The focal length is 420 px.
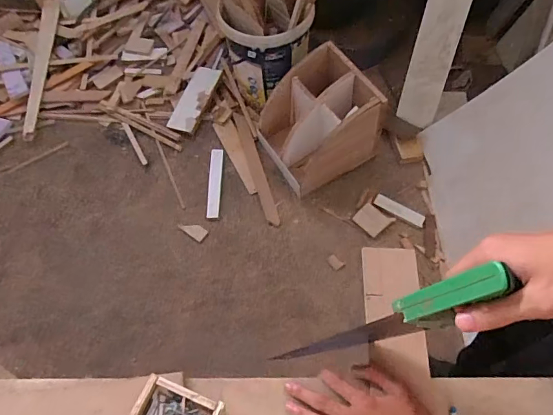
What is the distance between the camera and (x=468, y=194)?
1.406m

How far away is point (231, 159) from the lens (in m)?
1.519

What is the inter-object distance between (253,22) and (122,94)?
63.4cm

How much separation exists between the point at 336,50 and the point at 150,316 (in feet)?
3.274

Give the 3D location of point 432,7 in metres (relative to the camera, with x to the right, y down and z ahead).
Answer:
(0.487, -0.624, 1.302)

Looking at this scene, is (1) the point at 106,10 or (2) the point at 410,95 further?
(1) the point at 106,10

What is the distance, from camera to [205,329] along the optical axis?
4.263 feet

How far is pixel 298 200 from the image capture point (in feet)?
4.743

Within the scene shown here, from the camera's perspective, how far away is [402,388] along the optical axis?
0.491 m

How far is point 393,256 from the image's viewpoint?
57.6cm

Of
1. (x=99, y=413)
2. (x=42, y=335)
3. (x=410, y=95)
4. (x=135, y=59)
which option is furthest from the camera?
(x=135, y=59)

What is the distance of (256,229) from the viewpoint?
141.4 cm

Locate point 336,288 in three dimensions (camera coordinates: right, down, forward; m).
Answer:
(0.192, 0.258, 1.329)

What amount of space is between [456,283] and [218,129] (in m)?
1.323

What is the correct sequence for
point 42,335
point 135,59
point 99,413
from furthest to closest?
point 135,59
point 42,335
point 99,413

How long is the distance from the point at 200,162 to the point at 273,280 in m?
0.513

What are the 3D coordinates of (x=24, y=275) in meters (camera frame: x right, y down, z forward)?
(-0.829, 0.225, 1.384)

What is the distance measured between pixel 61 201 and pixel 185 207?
447 millimetres

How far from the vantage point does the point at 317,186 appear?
144.7cm

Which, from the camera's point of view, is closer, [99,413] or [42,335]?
[99,413]

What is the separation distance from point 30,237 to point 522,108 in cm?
168.5

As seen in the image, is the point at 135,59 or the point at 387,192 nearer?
the point at 387,192

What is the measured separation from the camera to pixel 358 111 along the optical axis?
1228mm
